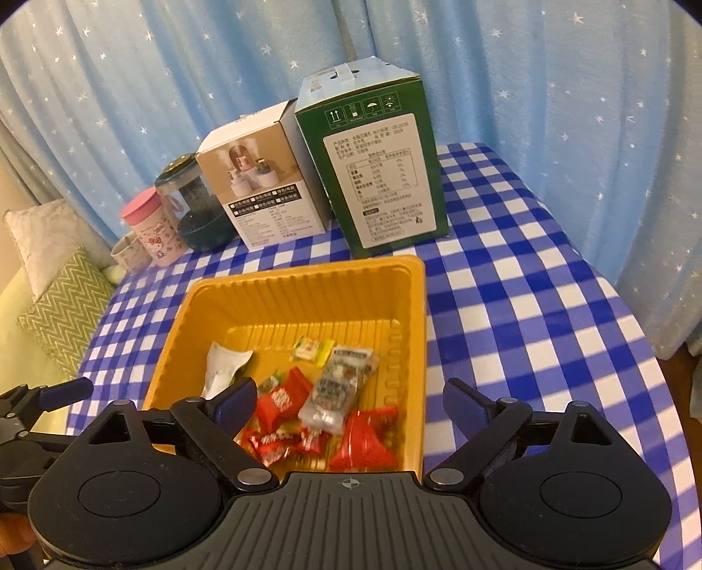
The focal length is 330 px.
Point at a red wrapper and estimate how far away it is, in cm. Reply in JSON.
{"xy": [281, 404], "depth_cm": 28.2}
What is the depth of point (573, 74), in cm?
38.7
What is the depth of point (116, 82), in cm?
53.9
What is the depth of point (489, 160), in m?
0.490
